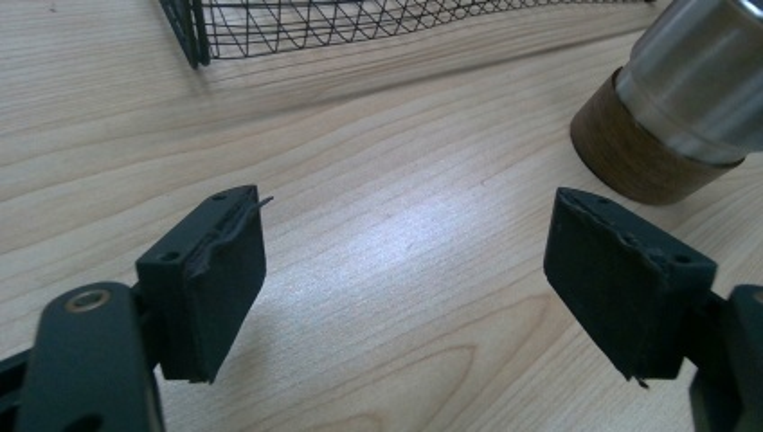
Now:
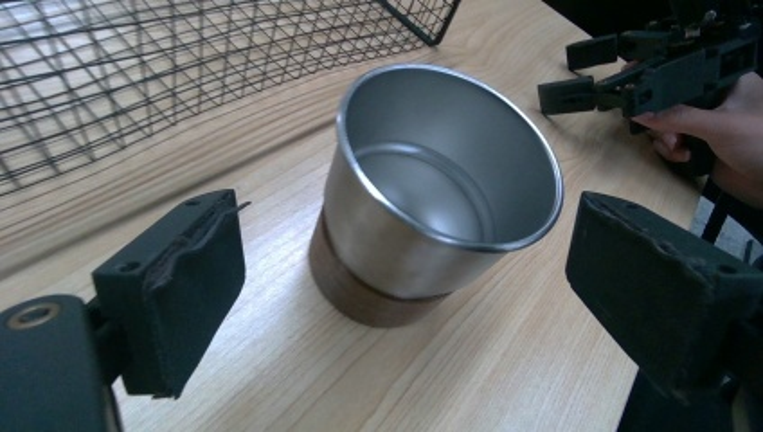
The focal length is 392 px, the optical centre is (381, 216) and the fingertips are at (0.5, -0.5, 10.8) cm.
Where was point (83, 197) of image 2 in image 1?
[402, 57]
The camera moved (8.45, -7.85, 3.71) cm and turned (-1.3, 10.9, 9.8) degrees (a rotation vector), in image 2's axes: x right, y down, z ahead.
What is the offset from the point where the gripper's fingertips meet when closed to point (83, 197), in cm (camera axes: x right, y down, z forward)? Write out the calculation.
In image 1: (402, 57)
Lens distortion: small
With the camera's turn undone = (402, 57) rotated by (1.3, -10.9, -9.8) degrees = (298, 49)
Parallax in x = 298 - 83 = 215 px
Pixels from centre = 298 - 381 = -83 px
Depth = (focal length * move right - pixels from centre * move ahead) / parallax = (392 * 8.45 - (-83) * 3.71) / 215 = (3312.4 - (-307.93)) / 215 = 3620.33 / 215 = 16.8 cm
Right of the camera = (x - centre x) * depth / focal length = (83 - 381) * 16.8 / 392 = -12.8 cm
Down from the camera = (y - centre y) * depth / focal length = (197 - 216) * 16.8 / 392 = -0.8 cm
From the fingertips = (right, down, depth) - fingertips = (-12.8, -0.8, 16.8) - (0.5, -0.5, 10.8) = (-13.3, -0.3, 6.0) cm
Would closing now pinch that exact spot? no
